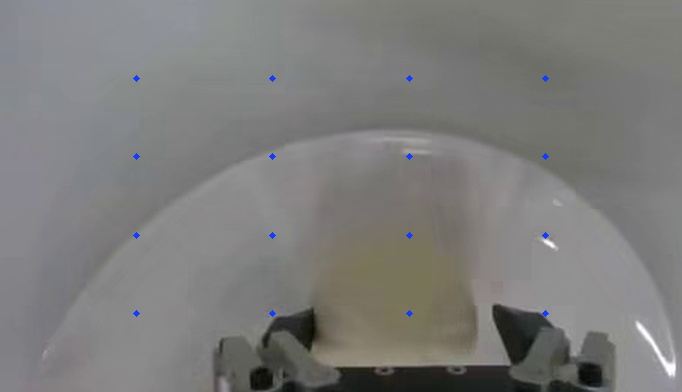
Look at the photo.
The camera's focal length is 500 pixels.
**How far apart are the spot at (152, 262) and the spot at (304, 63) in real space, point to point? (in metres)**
0.112 m

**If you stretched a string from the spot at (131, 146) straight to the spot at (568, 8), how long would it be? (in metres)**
0.226 m

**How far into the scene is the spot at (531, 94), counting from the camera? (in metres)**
0.254 m

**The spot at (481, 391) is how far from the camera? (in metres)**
0.150 m

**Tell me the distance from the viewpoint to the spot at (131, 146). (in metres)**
0.231 m

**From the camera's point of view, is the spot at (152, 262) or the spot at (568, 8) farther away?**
the spot at (568, 8)

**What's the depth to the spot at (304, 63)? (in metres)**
0.240 m

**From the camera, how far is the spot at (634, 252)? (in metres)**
0.243 m

